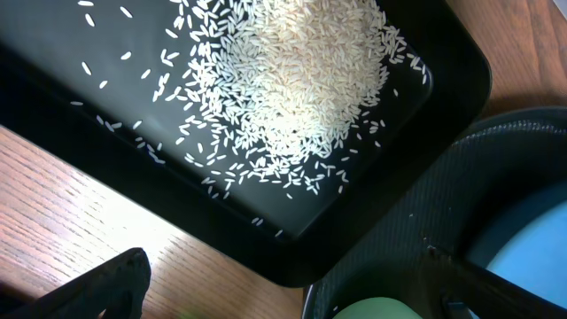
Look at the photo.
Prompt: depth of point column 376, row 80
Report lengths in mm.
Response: 196 mm

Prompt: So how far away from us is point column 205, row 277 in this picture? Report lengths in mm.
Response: 227 mm

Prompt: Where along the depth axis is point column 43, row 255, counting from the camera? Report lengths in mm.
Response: 196 mm

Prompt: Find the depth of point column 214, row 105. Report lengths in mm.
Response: 182 mm

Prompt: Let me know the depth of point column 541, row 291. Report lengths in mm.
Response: 282 mm

